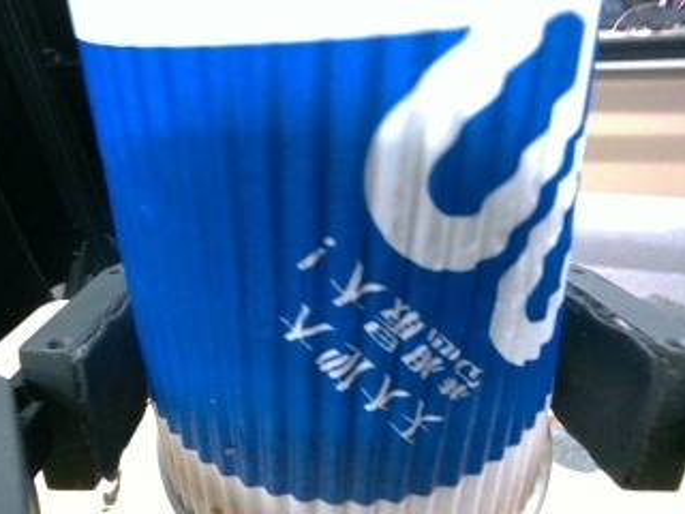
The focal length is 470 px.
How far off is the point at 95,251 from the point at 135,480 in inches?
46.90

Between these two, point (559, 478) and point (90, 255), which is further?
point (90, 255)

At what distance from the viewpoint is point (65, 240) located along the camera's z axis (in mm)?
1297

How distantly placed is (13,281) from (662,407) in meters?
1.43

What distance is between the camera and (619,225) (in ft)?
5.19

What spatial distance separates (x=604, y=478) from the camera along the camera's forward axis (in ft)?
1.10

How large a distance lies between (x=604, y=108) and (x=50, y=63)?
143.3 centimetres

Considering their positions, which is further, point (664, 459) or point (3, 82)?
point (3, 82)

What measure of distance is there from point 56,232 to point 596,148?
153.8cm

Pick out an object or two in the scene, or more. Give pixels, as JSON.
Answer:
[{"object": "blue-and-white corrugated paper cup", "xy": [332, 247]}]

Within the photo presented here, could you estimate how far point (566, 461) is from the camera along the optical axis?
34.8 cm

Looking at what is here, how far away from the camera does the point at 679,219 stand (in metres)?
1.53

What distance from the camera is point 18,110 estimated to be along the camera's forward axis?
3.616 feet

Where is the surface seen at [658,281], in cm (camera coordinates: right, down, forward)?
(101.4, 7.9, 158.5)

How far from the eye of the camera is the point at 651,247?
5.240 feet

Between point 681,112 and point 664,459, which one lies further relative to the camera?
point 681,112

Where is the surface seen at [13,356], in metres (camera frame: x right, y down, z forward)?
(-0.340, 0.103, 0.452)

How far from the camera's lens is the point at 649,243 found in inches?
62.61
